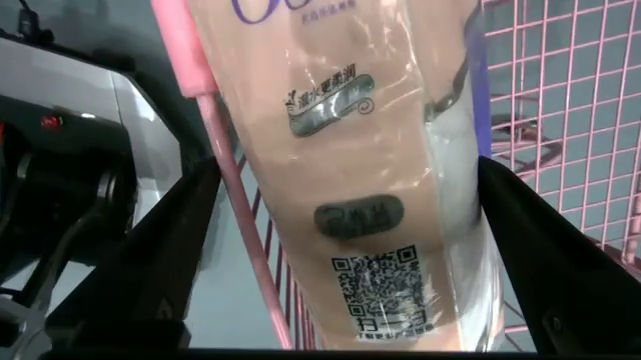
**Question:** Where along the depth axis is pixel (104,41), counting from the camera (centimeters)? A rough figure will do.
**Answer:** About 67 cm.

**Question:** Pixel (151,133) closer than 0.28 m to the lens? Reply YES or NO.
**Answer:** NO

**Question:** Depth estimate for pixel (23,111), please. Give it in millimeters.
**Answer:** Roughly 568 mm.

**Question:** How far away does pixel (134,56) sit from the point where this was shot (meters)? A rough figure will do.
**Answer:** That's 0.69 m.

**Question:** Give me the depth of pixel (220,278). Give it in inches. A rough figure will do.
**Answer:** Roughly 37 in from the viewpoint.

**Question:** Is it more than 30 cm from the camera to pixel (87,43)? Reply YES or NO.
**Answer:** YES

